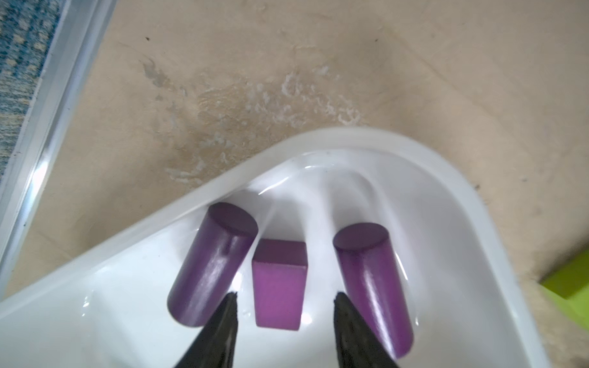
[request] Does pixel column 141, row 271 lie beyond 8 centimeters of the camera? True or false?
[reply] True
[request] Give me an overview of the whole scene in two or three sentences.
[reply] A glossy white container with a rounded corner rests on a worn beige surface and holds three purple pieces, with the tips of a dark gripper in front of them. A metallic strip and some blue textured material are at the upper left. Part of a bright green object shows at the right edge.
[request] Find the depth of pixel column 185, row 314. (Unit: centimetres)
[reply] 11.4 centimeters
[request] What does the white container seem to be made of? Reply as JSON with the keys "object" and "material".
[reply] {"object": "white container", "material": "plastic"}
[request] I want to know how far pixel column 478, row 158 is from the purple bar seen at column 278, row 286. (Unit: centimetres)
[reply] 13.1 centimeters
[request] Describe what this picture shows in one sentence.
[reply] Two purple cylinders and a purple rectangular block sit in a white container, with two dark gripper fingers reaching in from the bottom edge.
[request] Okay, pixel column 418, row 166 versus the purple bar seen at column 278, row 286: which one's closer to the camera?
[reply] Pixel column 418, row 166
